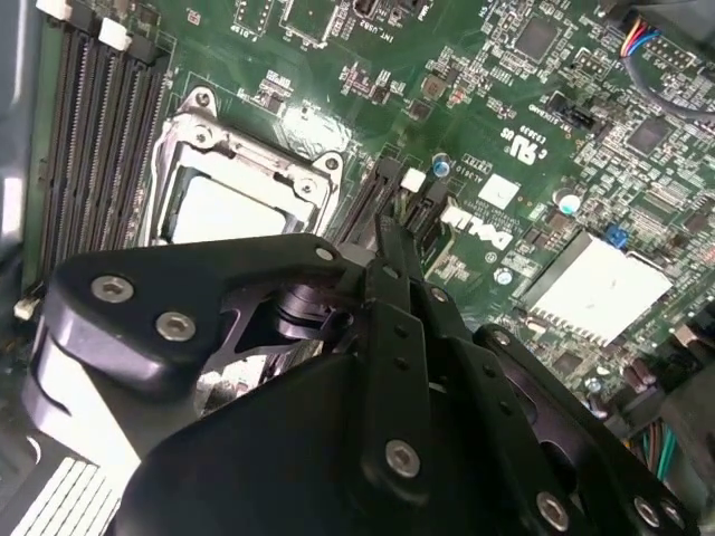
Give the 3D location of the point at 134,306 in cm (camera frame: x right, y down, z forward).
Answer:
(-3.7, 0.7, 7.3)

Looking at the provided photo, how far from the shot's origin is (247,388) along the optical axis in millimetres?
257

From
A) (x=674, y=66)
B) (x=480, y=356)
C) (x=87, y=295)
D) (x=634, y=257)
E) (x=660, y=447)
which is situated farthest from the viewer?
(x=660, y=447)

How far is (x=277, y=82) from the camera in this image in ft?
0.547

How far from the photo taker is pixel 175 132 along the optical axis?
175 millimetres

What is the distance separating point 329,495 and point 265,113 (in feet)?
0.484

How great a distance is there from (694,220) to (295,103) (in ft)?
0.562

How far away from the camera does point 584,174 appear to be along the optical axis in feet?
0.580

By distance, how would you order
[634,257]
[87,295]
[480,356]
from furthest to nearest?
[634,257], [480,356], [87,295]

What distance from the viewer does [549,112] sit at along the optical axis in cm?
16.5

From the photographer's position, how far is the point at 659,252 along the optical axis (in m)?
0.192

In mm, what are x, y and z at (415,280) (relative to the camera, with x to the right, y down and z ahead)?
(18, 5, 138)

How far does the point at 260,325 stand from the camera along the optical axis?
10.9 cm

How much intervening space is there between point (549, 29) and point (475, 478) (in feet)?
0.483

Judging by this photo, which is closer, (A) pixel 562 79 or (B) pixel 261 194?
(A) pixel 562 79

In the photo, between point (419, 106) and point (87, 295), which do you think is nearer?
point (87, 295)

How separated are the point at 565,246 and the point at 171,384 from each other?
0.176m

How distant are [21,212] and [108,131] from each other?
0.069 metres

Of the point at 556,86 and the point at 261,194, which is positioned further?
the point at 261,194

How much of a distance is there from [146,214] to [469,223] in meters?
0.145

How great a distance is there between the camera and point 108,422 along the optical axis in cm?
6.8

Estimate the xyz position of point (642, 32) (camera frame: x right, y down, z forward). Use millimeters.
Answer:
(91, -74, 139)

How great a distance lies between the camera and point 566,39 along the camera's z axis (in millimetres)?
152
